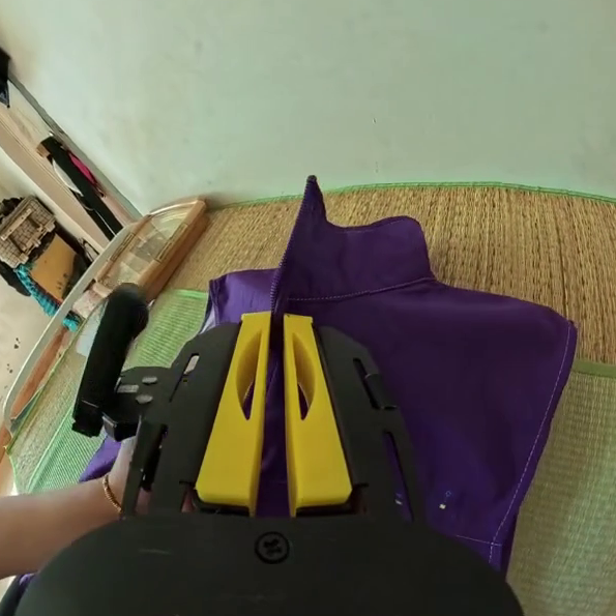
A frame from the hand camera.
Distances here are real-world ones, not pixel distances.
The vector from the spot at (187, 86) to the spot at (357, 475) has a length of 685 millimeters.
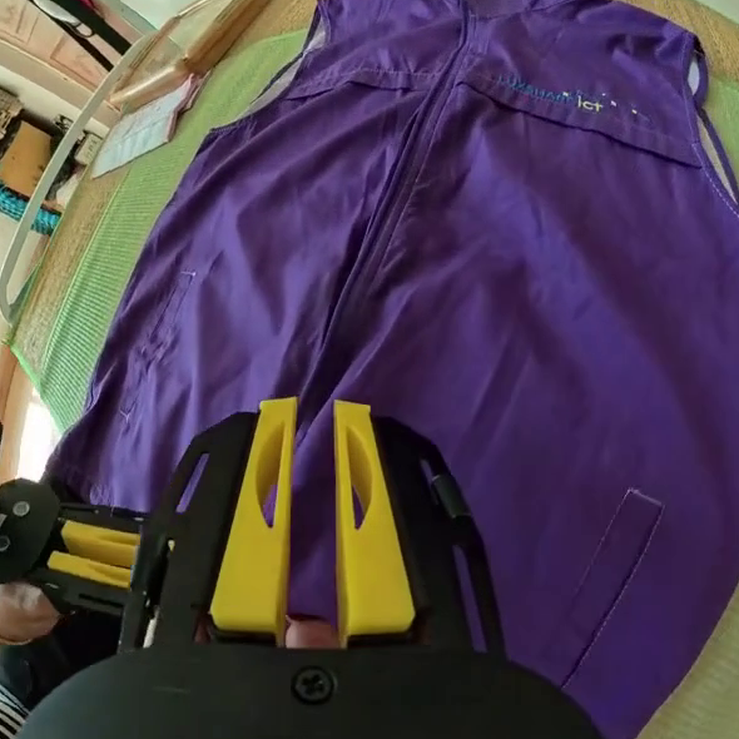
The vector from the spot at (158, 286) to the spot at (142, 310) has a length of 35 millimeters.
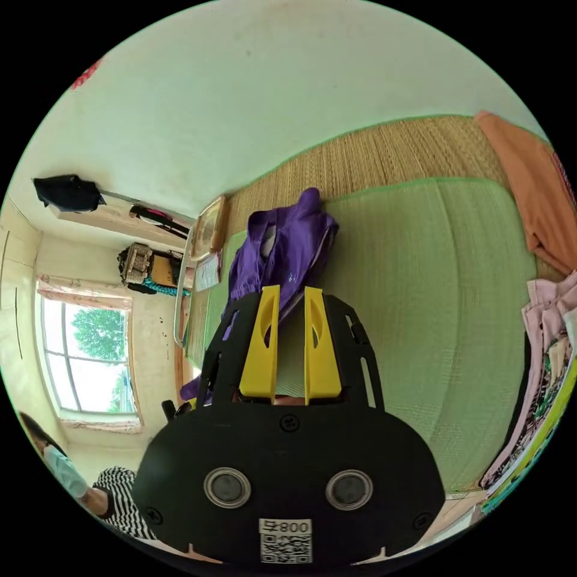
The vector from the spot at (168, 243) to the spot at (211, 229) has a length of 1477 millimeters.
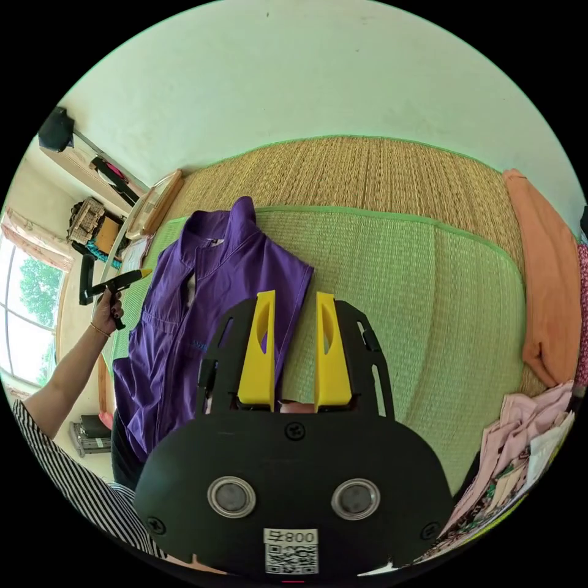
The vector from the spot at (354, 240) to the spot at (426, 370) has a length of 219 millimeters.
